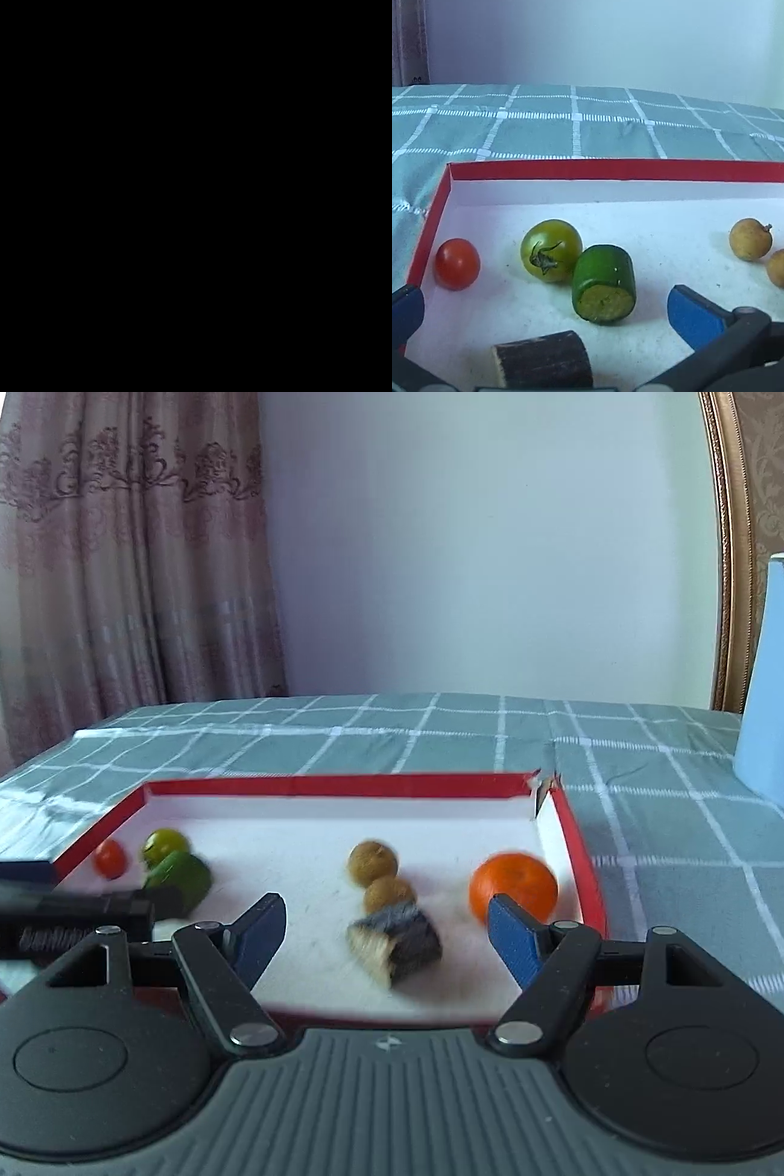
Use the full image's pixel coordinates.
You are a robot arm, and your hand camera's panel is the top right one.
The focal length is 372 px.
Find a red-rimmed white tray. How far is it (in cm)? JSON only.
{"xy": [622, 170], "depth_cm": 27.9}
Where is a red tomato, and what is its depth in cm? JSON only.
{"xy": [457, 265], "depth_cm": 19.6}
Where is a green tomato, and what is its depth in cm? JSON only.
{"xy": [551, 249], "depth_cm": 19.4}
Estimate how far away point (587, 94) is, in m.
0.55
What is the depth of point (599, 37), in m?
1.05
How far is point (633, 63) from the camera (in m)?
1.06
